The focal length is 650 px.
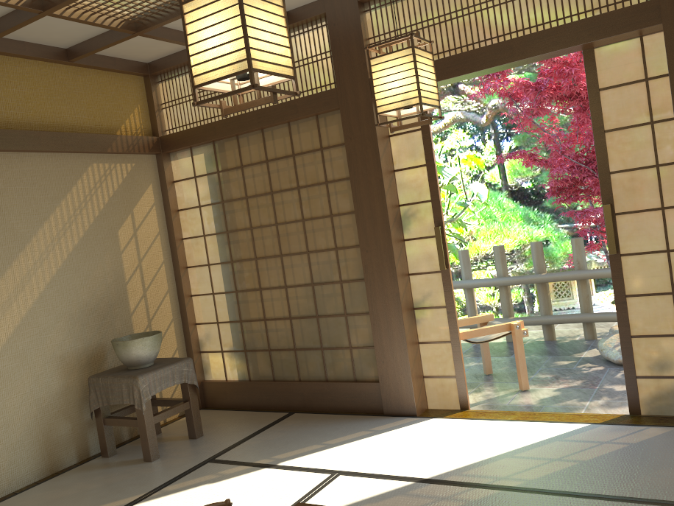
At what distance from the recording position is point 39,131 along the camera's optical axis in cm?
456

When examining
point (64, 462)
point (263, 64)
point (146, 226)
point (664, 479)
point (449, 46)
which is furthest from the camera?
point (146, 226)

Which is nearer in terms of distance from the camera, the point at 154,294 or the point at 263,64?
the point at 263,64

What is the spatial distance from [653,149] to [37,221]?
13.2 ft

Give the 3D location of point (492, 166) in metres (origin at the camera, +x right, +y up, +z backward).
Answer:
(2.42, 1.34, -10.21)

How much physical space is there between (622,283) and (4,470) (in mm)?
4063

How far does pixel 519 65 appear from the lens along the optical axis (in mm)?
4096

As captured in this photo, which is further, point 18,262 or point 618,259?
point 18,262

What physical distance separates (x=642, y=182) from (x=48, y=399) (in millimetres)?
4105

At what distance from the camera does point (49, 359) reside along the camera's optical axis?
4526 mm

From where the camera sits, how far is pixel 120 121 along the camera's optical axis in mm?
5279

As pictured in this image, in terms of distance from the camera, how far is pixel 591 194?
6.81 m

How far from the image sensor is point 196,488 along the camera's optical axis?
149 inches

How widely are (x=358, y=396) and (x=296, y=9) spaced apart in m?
2.86

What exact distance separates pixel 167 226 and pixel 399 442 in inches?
109

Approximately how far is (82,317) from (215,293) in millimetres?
1134

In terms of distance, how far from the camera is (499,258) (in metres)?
6.98

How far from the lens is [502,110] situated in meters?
10.1

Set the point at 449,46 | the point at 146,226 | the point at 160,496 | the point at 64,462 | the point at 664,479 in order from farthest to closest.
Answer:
the point at 146,226, the point at 64,462, the point at 449,46, the point at 160,496, the point at 664,479

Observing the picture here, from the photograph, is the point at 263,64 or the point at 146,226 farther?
the point at 146,226

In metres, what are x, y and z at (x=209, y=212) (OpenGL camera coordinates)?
(-1.07, 0.34, -5.46)

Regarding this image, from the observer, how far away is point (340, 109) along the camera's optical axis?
461cm

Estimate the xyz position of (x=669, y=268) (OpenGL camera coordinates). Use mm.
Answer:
(1939, -90, -3850)
